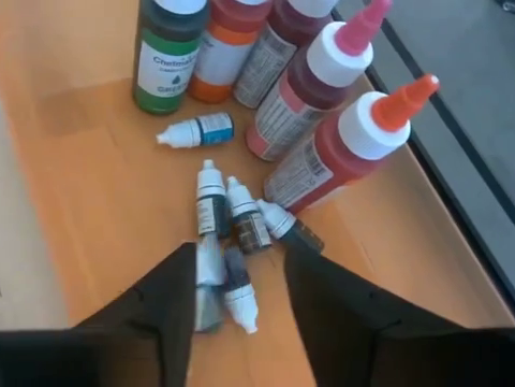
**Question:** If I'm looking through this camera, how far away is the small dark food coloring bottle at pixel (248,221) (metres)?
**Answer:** 0.203 m

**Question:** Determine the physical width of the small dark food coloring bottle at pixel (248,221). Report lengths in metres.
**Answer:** 0.015 m

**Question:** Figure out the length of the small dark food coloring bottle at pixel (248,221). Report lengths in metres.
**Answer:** 0.048 m

